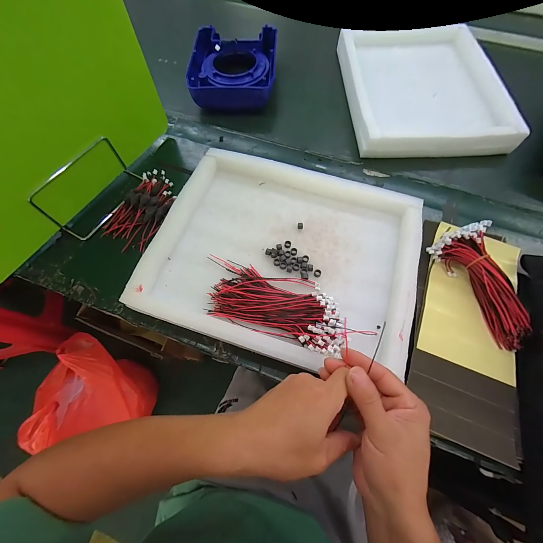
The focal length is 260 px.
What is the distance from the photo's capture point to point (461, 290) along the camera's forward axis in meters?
0.370

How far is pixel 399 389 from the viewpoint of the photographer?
231 millimetres

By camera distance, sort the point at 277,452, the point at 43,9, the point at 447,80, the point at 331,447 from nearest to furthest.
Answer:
the point at 277,452 < the point at 331,447 < the point at 43,9 < the point at 447,80

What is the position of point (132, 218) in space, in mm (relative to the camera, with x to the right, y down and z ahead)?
(-220, -84, 407)

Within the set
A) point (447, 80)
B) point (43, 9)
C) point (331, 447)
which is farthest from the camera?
point (447, 80)

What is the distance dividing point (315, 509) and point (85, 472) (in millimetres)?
315

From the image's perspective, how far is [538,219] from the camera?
1.389 feet

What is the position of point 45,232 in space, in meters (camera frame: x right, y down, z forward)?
(-0.328, -0.056, 0.373)

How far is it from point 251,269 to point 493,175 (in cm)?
49.8

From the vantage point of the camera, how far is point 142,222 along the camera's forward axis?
0.408m

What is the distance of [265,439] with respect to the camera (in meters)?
0.200

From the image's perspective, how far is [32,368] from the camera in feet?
3.621

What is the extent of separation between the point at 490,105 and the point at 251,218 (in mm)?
497

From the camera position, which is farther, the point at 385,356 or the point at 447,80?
the point at 447,80

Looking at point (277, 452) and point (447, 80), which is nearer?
point (277, 452)

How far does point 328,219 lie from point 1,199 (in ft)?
1.339

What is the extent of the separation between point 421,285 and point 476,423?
0.176 metres

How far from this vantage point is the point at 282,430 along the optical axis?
7.93 inches

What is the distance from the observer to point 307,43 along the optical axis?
106.8 cm

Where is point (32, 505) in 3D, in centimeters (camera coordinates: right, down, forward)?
(-18.6, 18.2, 20.0)

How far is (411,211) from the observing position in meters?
0.380

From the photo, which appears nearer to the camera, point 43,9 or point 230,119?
point 43,9

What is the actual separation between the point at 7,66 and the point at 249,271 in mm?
345
